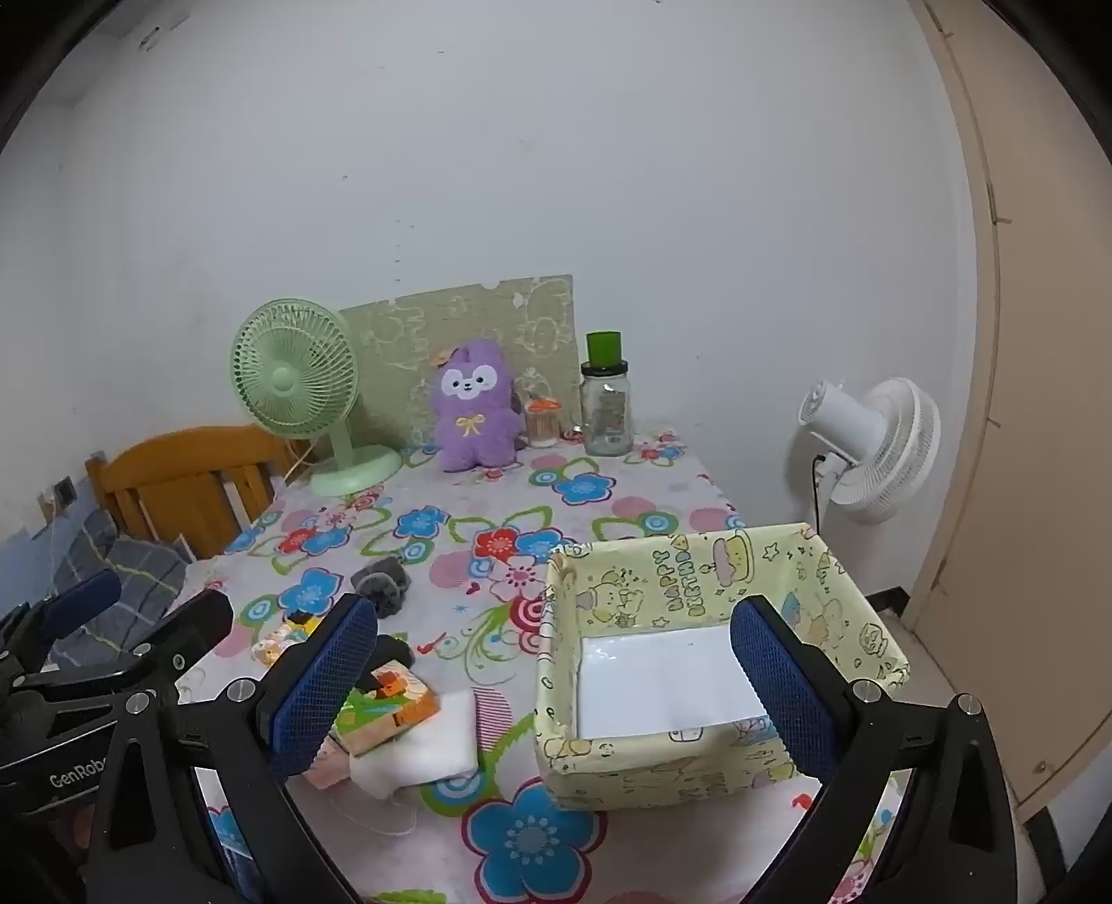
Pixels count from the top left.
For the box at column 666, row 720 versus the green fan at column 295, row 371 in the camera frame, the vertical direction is down.
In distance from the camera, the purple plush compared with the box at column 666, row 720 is farther.
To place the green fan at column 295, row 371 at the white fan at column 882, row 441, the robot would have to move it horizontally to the right in the image.
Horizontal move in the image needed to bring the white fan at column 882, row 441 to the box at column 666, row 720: left.
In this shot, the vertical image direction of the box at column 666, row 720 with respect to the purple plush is down.
